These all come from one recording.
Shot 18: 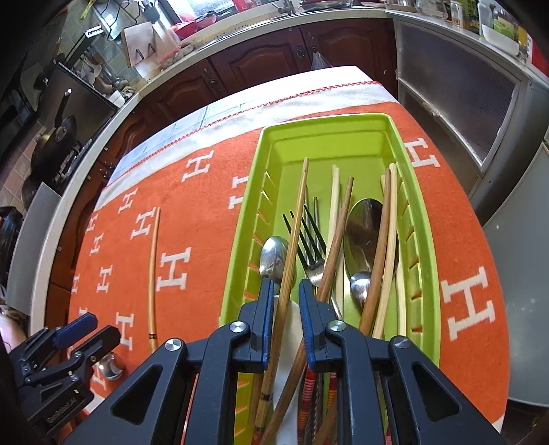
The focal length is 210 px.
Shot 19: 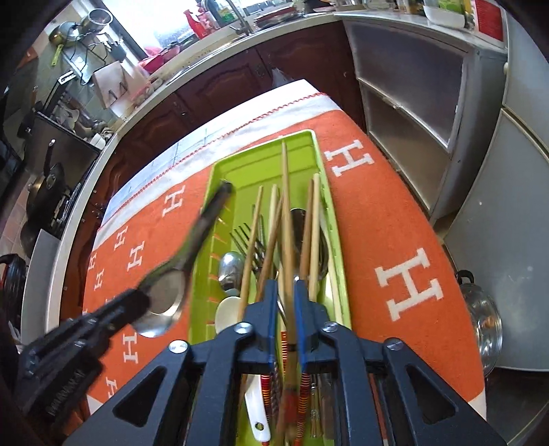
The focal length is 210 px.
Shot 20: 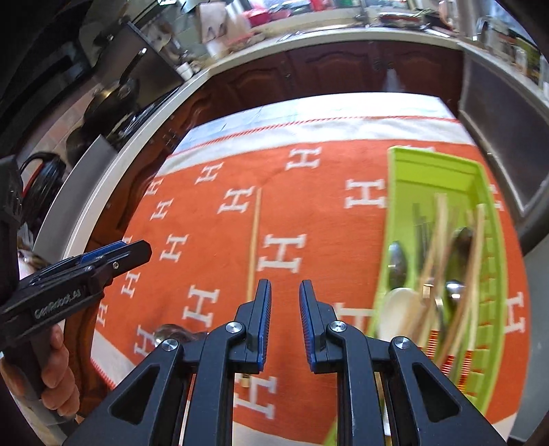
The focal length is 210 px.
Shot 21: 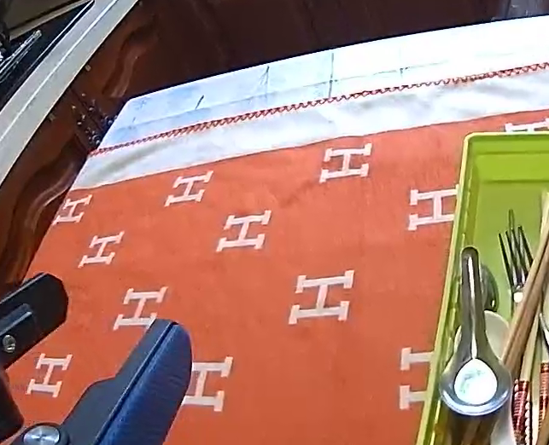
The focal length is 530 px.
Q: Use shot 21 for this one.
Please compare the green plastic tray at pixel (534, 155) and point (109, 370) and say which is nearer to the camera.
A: the green plastic tray at pixel (534, 155)
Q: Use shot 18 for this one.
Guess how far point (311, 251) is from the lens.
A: 151 mm
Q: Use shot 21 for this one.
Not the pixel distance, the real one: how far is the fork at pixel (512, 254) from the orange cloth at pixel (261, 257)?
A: 208 mm
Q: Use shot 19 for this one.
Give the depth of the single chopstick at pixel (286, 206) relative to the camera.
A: 155 mm
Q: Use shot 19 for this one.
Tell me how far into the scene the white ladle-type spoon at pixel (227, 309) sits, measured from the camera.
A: 162 mm
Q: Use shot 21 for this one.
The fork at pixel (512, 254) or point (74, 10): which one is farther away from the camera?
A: point (74, 10)
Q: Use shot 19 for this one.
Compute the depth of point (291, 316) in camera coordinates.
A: 113 mm
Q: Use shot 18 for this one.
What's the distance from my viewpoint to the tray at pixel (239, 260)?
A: 130 mm
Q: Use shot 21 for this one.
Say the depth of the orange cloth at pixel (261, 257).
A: 453 mm
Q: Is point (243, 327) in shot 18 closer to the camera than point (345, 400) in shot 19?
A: nope
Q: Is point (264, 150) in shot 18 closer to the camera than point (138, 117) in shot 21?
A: yep
